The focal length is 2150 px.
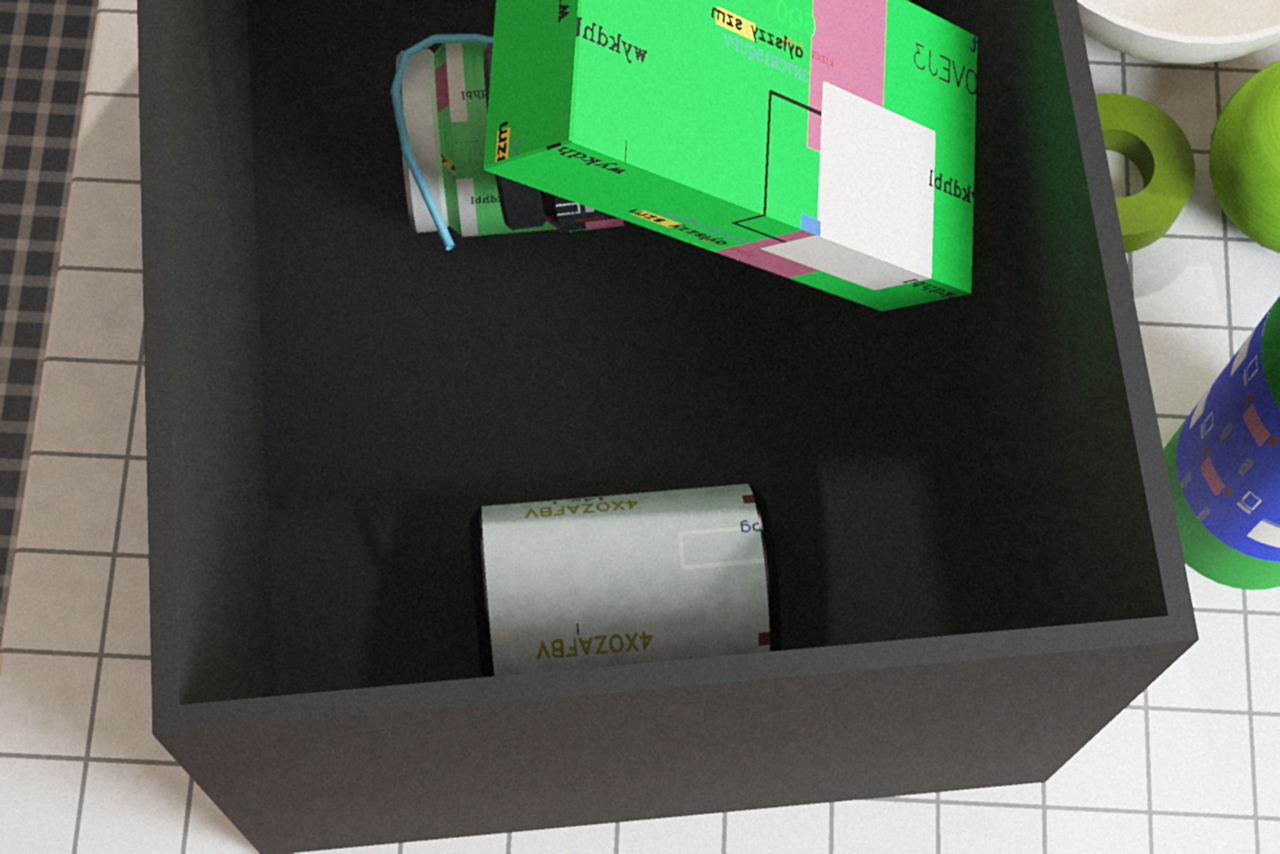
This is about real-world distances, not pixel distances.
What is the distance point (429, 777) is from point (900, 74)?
27.7cm

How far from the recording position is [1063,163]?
2.288 ft

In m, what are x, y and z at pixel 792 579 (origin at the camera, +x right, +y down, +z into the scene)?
(0.060, 0.060, 0.850)

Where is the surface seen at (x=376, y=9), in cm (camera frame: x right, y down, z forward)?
(-11.4, -18.1, 93.4)

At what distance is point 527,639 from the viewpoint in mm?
771

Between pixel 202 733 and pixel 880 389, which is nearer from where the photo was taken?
pixel 202 733

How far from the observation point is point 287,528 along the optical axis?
852 millimetres

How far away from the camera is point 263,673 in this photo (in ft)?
2.623

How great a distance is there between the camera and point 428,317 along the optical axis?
2.903 ft

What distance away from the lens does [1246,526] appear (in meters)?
0.798

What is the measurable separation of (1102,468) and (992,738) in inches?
4.31

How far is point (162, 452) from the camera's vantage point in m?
0.633

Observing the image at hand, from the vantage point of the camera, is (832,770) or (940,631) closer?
(832,770)

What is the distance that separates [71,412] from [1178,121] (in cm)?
48.2

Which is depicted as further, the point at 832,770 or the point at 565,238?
the point at 565,238

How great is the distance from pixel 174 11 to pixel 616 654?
0.889ft

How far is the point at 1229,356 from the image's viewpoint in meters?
0.891
